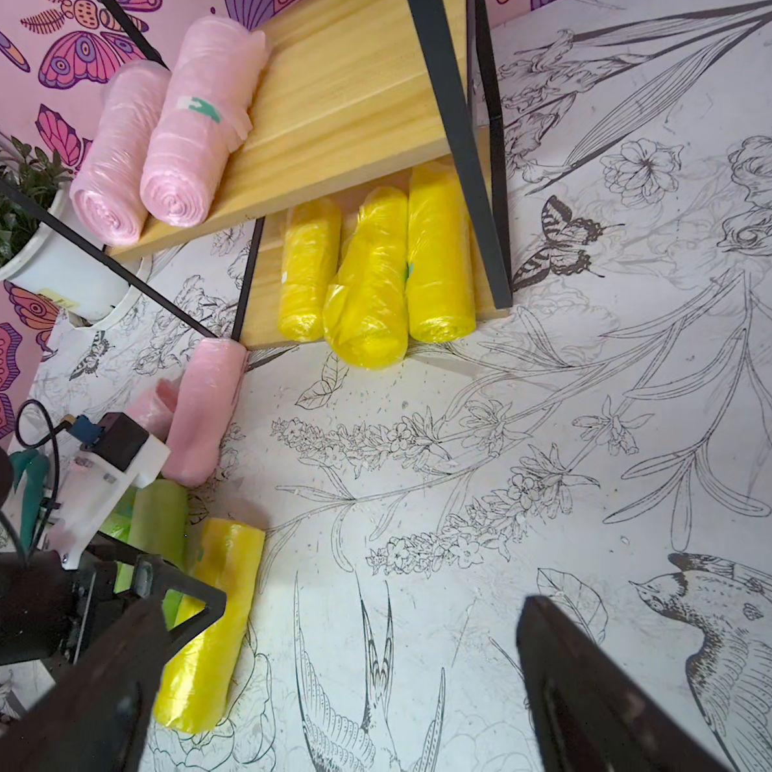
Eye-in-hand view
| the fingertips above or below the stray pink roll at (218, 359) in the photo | below |
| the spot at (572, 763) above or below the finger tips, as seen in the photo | below |
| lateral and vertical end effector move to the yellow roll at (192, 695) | left: 4.3 inches, down: 9.8 inches |
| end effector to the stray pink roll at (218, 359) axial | 13.5 inches |
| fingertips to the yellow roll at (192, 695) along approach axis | 4.9 inches |
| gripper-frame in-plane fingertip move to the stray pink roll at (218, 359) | left: 5.0 inches, down: 3.8 inches |
